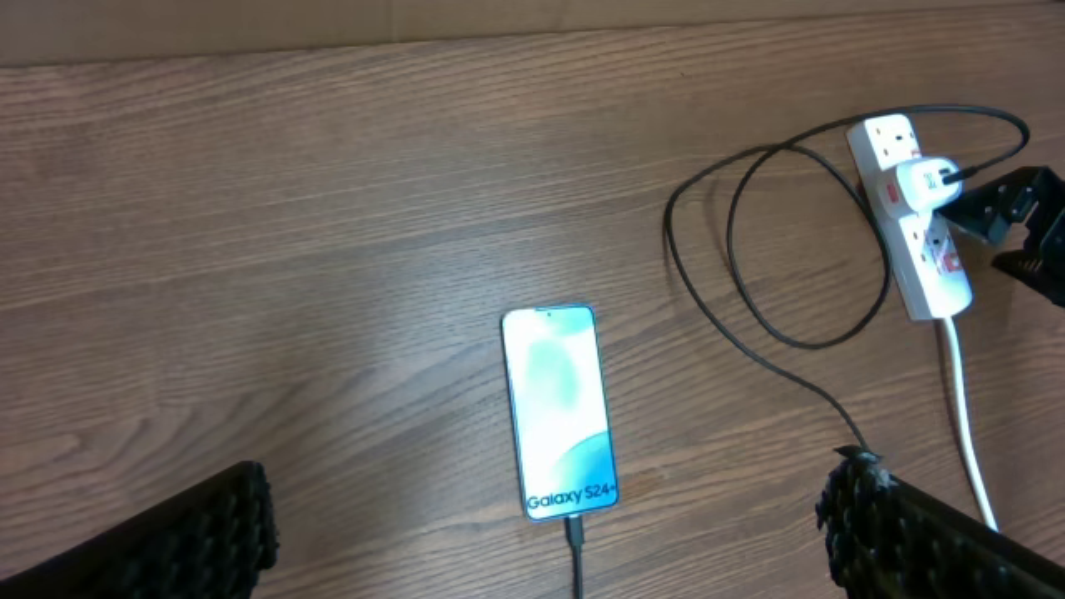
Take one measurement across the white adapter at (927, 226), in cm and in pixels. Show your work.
Real size ≈ 20.2 cm
Edges: (889, 116), (957, 312)
Size in pixels = sqrt((957 - 889)^2 + (312 - 116)^2) = 207 px
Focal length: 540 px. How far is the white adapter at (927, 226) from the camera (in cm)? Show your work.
Distance from the camera = focal length * real size / size in pixels = 540 * 20.2 / 207 = 52.7 cm
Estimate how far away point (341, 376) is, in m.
0.39
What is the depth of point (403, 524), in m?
0.38
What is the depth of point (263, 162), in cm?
40.1
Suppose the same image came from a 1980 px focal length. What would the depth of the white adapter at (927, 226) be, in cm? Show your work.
Distance from the camera = focal length * real size / size in pixels = 1980 * 20.2 / 207 = 193.2 cm
